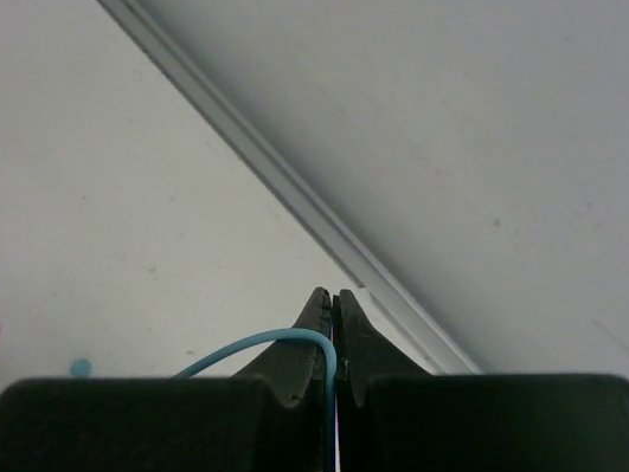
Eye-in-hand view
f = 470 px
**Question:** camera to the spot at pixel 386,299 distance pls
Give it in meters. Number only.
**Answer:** 0.542

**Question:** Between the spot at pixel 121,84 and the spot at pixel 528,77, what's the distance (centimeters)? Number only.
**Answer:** 43.4

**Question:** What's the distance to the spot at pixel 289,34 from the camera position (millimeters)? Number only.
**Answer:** 506

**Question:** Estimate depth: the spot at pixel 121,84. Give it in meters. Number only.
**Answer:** 0.539

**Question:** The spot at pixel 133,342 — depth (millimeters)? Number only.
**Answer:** 418

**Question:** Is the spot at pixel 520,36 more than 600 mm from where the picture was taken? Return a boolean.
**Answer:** false

